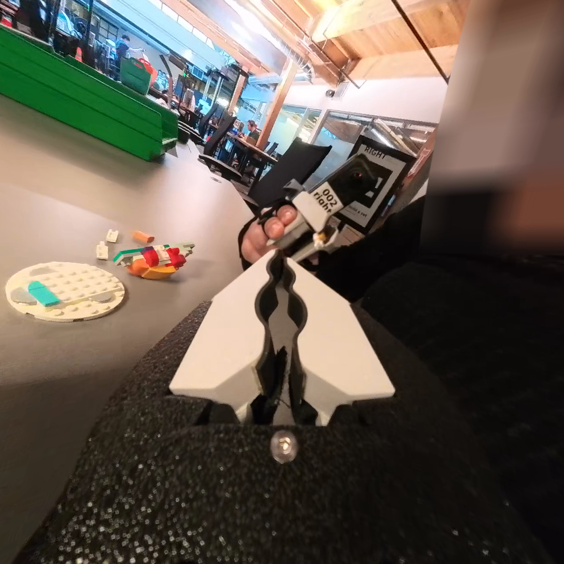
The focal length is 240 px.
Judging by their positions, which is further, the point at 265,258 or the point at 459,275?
the point at 459,275

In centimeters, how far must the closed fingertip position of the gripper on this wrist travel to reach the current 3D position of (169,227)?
24.6

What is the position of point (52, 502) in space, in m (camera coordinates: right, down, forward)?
(-0.092, 0.088, 0.095)

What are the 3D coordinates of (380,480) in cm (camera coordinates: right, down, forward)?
(1.9, 3.8, 4.5)

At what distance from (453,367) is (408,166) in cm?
86.4

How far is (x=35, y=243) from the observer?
0.196 metres

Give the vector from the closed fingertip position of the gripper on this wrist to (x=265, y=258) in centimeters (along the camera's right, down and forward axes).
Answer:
(-0.9, 0.2, -2.7)

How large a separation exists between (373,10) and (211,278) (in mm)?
5329

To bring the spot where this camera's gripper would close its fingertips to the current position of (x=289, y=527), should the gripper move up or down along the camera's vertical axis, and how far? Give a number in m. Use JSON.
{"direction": "down", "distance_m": 0.056}

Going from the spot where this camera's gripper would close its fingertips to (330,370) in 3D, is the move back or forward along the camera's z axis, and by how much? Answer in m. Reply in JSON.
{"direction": "back", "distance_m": 0.082}

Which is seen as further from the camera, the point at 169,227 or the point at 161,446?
the point at 169,227

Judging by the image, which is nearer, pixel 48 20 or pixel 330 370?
pixel 330 370

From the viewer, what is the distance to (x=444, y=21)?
3.275m

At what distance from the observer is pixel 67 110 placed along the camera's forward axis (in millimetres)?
456

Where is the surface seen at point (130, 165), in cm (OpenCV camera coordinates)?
(-29.3, -22.6, 45.8)

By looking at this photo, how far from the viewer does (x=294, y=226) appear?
8.06 inches

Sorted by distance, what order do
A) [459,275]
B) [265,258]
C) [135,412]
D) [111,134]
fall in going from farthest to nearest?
[111,134], [459,275], [265,258], [135,412]

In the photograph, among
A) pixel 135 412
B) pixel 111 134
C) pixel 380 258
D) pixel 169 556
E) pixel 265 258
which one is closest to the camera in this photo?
pixel 169 556

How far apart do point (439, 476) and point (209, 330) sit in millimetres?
70

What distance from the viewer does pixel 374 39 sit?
14.605 ft

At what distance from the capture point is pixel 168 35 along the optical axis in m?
4.898

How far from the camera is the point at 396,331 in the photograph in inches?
10.35

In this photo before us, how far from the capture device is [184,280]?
251mm

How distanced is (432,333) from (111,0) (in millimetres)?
7506

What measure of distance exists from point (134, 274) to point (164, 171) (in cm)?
42.1

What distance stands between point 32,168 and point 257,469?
420 millimetres

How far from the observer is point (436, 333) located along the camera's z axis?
232mm
